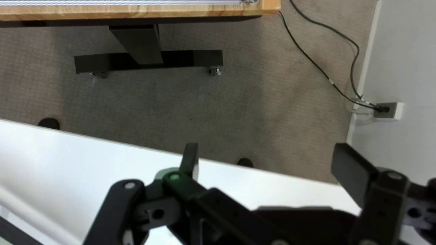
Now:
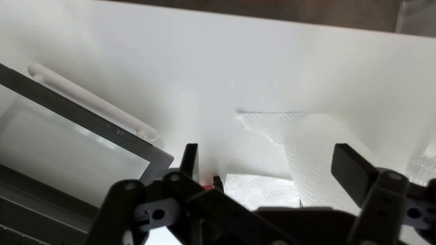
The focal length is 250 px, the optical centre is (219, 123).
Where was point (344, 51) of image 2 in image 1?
[265, 193]
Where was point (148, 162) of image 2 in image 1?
out of view
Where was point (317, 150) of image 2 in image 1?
out of view
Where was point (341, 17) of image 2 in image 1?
[299, 120]
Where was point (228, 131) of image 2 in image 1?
out of view
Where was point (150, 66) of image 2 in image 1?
[94, 190]
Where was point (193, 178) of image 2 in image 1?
on the gripper
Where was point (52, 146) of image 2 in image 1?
out of view
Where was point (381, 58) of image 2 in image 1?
[296, 201]
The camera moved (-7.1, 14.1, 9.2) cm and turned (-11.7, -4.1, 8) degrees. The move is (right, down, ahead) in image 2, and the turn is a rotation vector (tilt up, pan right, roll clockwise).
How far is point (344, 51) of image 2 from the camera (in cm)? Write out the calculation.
Match in image 1: (265, 193)
Lens distortion: small
With the camera's turn undone = (265, 193) rotated by (11.7, 4.1, -8) degrees = (288, 133)
Shift in y = 133 − 51 = 82 px
Pixels from centre = 133 − 123 = 10 px
Depth = (focal length × move down − pixels from centre × move ahead) / shift = (250 × 14.1 − 10 × 9.2) / 82 = (3525 − 92) / 82 = 3433 / 82 = 41.9 cm
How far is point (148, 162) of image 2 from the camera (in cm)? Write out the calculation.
Match in image 1: out of view, so can't triangulate
Depth ≈ 37.3 cm
